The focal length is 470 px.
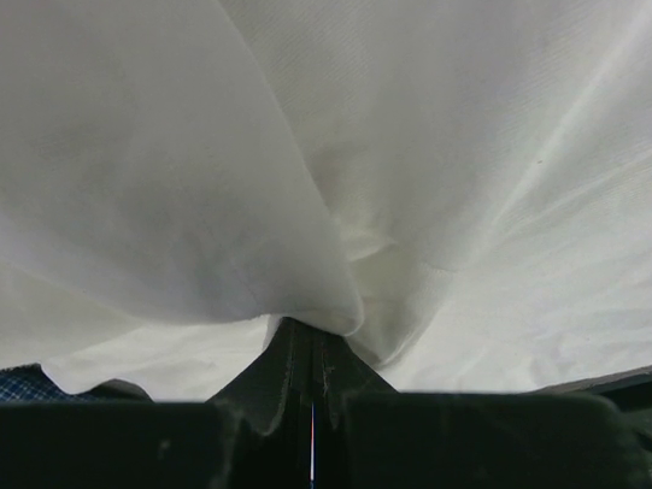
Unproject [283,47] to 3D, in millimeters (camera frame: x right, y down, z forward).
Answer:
(-7, -34, 84)

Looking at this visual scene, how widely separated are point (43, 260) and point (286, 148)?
0.074 metres

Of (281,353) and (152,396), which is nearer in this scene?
(281,353)

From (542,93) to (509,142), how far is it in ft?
0.037

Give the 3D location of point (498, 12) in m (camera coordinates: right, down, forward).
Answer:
(0.027, -0.036, 0.074)

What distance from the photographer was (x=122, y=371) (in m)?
0.210

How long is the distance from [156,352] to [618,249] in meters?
0.170

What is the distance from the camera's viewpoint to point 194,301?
14.2cm

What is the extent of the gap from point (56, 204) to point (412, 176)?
3.26 inches

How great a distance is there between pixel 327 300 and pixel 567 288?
69mm

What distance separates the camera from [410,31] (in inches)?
3.13

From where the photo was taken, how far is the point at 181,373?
0.217 metres

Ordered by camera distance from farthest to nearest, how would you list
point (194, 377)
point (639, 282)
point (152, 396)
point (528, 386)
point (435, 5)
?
1. point (152, 396)
2. point (194, 377)
3. point (528, 386)
4. point (639, 282)
5. point (435, 5)

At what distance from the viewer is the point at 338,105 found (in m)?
0.094

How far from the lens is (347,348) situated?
10.5cm

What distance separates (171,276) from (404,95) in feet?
0.265

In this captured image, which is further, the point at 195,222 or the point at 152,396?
the point at 152,396

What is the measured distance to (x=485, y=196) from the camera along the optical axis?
0.105m

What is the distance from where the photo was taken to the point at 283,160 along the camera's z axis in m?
0.103

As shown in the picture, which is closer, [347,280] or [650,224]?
[650,224]

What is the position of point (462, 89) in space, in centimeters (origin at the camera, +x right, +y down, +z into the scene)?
(2.4, -2.8, 8.6)

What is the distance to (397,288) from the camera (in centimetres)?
14.1

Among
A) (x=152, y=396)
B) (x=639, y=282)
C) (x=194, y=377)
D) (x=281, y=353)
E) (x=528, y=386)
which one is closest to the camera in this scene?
(x=281, y=353)
